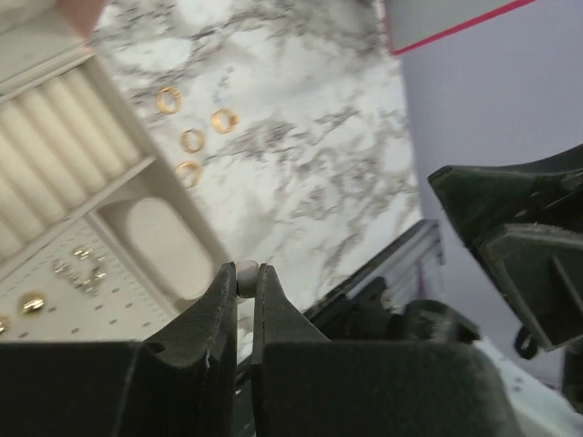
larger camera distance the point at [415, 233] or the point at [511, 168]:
point at [415, 233]
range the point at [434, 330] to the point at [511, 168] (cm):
25.7
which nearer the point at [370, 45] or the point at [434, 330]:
point at [434, 330]
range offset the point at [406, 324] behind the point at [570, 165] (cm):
21.5
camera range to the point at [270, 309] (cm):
9.7
